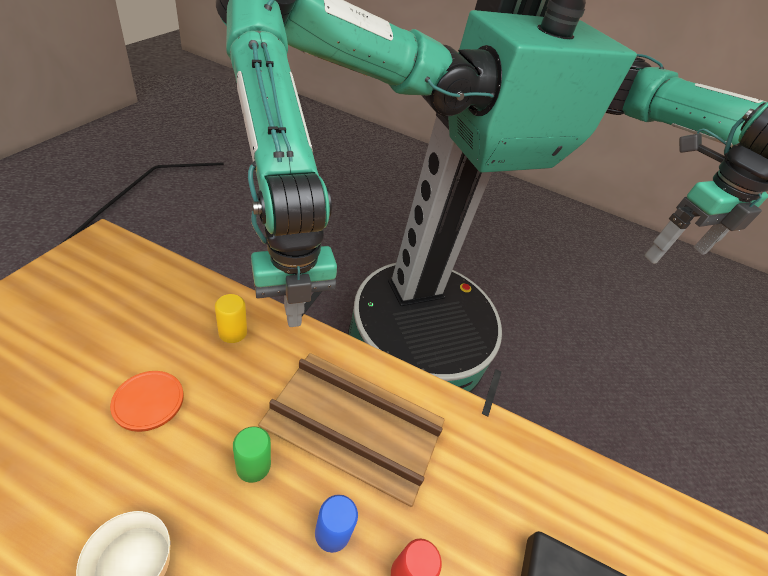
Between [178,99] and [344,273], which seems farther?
[178,99]

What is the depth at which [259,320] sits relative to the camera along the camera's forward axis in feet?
3.104

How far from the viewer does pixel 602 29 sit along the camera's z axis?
2.381m

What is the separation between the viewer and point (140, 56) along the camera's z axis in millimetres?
3319

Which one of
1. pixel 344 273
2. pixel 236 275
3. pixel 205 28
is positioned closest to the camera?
pixel 236 275

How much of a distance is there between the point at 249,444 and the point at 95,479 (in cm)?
24.8

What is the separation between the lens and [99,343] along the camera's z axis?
2.767ft

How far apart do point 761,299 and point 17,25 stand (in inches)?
164.17

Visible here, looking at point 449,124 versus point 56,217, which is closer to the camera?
point 449,124

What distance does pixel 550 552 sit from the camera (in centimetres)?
68.8

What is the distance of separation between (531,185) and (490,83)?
2.308 metres

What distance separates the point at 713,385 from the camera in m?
2.067

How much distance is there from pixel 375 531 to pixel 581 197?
2824mm

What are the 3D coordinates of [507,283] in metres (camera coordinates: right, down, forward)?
(0.639, -0.023, 2.301)

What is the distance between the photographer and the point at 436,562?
0.610 m

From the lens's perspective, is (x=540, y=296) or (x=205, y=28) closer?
(x=540, y=296)

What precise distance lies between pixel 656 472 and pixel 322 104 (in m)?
3.023

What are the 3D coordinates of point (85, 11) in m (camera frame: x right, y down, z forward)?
(-1.571, -1.455, 2.341)

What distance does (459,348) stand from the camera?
1597 millimetres

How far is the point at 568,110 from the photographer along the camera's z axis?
998 mm

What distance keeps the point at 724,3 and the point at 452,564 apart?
2.759 m

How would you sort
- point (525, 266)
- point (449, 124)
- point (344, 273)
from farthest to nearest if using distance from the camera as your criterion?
point (525, 266) → point (344, 273) → point (449, 124)

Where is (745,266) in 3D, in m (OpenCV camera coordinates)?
(2.292, -0.136, 2.821)
